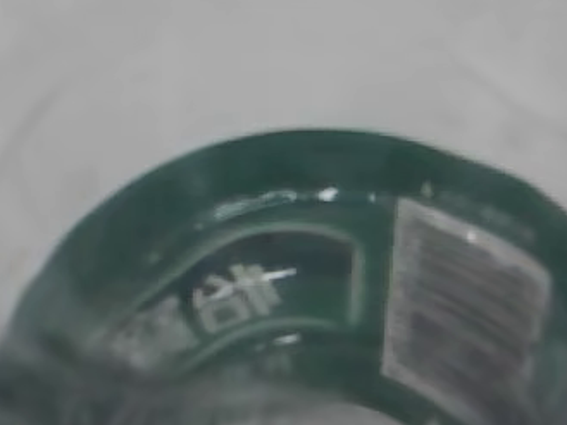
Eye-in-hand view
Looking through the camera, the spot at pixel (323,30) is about 318 mm away.
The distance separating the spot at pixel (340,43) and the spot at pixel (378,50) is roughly 14 mm.
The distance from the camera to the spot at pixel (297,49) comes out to 311 mm.
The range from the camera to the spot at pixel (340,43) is 314 mm.
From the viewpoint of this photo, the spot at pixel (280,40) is 314 mm away.
